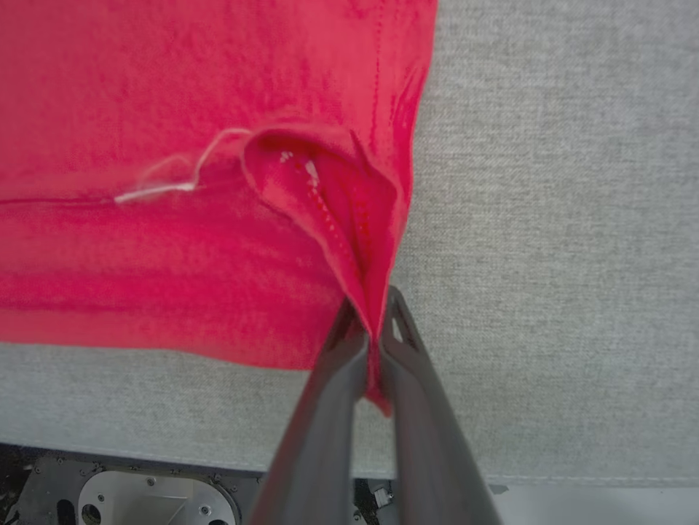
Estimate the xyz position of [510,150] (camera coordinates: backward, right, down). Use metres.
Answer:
(-0.108, 0.050, -0.035)

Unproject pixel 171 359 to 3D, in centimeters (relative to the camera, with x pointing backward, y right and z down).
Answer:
(-13.0, -6.5, 3.5)

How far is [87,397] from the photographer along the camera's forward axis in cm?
13.8

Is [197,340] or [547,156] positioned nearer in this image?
[547,156]

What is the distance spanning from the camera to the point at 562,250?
4.38 inches

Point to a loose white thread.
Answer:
(157, 189)

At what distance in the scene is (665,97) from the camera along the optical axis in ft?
0.34

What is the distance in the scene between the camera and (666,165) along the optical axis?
0.345ft

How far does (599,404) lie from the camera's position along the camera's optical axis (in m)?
0.12

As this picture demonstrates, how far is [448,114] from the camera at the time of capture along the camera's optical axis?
0.356ft

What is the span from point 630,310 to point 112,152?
0.18 m

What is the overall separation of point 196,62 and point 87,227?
6.7 cm

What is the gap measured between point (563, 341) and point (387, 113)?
9.3cm

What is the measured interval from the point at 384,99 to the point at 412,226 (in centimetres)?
3.9

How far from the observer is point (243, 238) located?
120 mm

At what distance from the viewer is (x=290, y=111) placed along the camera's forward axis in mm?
110
